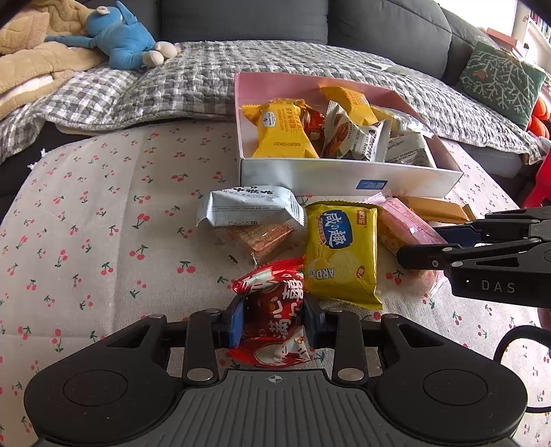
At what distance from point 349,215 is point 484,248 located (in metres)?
0.102

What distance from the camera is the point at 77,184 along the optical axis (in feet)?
0.756

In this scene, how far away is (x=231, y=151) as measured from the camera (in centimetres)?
29.2

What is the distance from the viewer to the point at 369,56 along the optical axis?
25.21 inches

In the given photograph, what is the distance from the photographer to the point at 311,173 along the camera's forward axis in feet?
0.709

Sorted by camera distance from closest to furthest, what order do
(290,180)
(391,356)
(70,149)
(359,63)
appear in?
1. (391,356)
2. (290,180)
3. (70,149)
4. (359,63)

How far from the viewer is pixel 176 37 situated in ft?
1.864

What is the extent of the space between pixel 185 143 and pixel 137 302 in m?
0.214

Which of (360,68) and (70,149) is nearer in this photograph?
(70,149)

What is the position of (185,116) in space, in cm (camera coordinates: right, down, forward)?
(-12.5, -16.7, 31.1)

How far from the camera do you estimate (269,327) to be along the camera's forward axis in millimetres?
130

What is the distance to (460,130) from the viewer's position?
0.414 meters

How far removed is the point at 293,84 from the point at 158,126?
8.00 inches

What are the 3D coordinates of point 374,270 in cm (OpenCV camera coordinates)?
(6.6, 2.2, 16.2)

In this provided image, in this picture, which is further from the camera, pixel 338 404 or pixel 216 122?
pixel 216 122

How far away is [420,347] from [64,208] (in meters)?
0.315

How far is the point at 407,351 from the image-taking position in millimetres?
64

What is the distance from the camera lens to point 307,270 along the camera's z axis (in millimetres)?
171

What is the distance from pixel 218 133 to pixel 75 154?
211 millimetres

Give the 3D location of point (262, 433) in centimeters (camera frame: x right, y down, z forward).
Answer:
(-0.3, 4.0, 4.2)

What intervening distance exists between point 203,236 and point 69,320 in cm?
13.2

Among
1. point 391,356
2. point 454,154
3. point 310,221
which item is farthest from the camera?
point 454,154

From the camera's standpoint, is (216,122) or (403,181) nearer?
(403,181)
